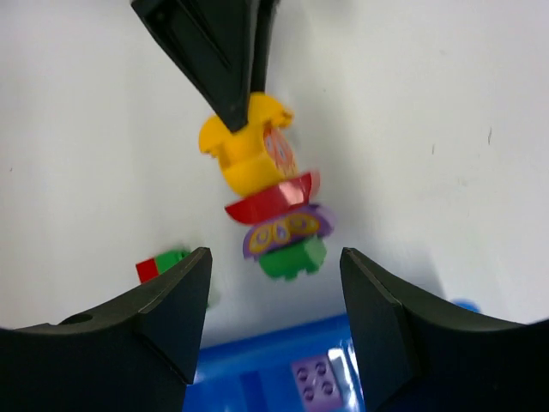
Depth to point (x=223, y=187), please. Roughly 33.3 cm.
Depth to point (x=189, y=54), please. Roughly 19.4 cm.
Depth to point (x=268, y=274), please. Roughly 21.6 cm.
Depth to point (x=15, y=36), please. Roughly 38.9 cm.
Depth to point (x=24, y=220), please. Roughly 35.7 cm.
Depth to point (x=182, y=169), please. Roughly 34.1 cm.
